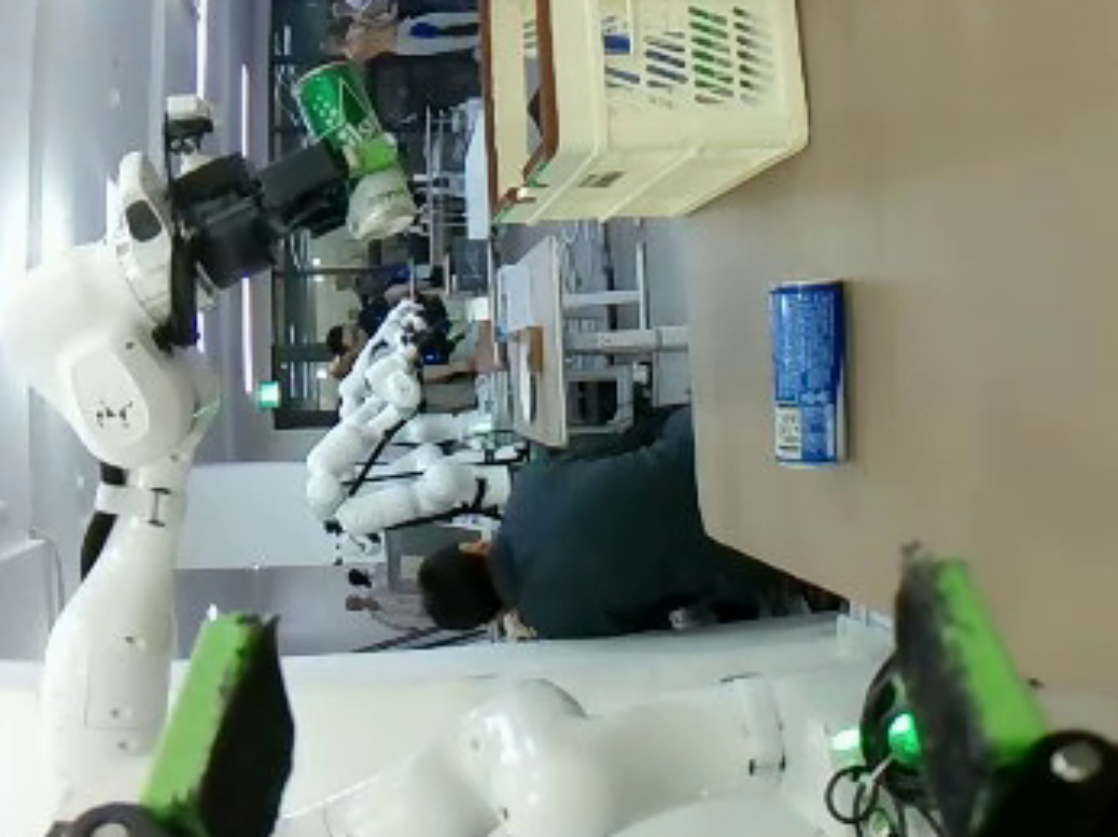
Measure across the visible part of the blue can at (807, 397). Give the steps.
Actual size: about 13.5 cm
Endpoints: (807, 282), (807, 466)
Apparent size = 466 - 282 = 184 px
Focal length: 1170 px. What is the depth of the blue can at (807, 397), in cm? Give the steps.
Depth = focal length * actual size / apparent size = 1170 * 13.5 / 184 = 85.8 cm
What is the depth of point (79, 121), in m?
4.010
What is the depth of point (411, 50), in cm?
519.9
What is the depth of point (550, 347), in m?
3.119
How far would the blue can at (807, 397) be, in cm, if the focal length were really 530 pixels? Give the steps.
Depth = focal length * actual size / apparent size = 530 * 13.5 / 184 = 38.9 cm
